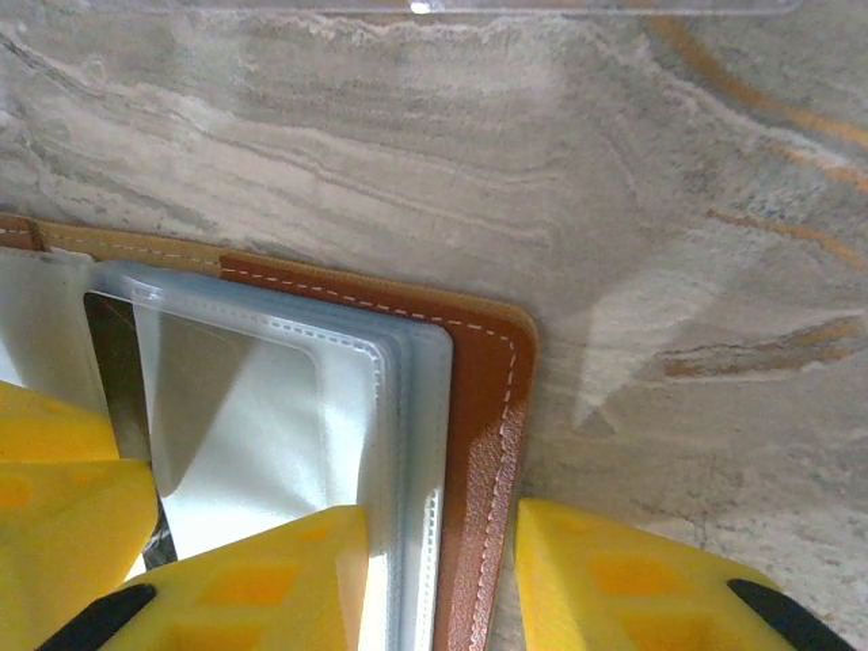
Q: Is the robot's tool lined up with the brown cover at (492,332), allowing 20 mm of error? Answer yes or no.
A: no
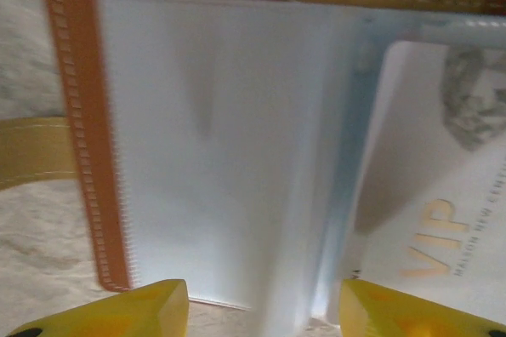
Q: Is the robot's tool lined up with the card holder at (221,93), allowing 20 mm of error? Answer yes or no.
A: no
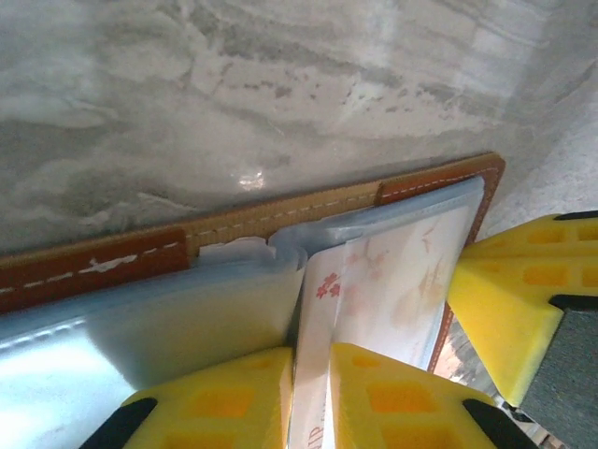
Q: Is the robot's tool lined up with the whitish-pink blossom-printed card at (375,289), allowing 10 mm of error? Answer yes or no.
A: no
